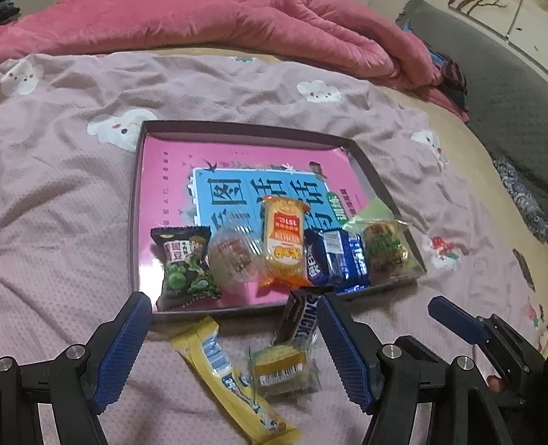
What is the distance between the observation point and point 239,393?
158 millimetres

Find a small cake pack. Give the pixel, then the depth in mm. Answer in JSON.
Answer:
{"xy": [284, 365], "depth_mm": 168}

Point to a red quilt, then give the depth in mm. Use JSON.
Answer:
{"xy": [198, 22], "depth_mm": 515}

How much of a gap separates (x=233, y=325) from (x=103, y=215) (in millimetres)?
154

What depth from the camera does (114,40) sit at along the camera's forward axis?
421 mm

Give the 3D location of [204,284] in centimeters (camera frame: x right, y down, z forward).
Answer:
(-5.1, 4.6, 19.4)

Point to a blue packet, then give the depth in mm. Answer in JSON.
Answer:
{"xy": [340, 261], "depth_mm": 251}

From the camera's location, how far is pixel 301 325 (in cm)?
19.1

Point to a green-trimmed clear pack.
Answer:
[386,250]

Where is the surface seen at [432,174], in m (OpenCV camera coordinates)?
(0.298, -0.087, 0.444)

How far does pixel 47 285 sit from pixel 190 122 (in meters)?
0.237

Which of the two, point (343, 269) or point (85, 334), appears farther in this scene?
point (343, 269)

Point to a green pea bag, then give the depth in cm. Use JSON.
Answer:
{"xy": [185, 270], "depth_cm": 19.1}

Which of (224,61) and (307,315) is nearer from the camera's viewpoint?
(307,315)

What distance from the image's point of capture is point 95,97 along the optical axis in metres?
0.297

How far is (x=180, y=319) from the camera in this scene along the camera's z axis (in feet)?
0.586

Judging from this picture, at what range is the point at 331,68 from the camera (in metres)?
0.734

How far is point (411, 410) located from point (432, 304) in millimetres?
161

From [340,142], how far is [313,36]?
0.495 m

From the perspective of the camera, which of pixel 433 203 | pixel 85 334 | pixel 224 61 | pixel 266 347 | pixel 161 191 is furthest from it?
pixel 224 61

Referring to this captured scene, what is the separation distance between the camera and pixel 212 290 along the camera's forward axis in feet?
0.649

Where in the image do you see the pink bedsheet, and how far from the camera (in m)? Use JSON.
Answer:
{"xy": [21, 195], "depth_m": 0.179}

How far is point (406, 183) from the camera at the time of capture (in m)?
0.402
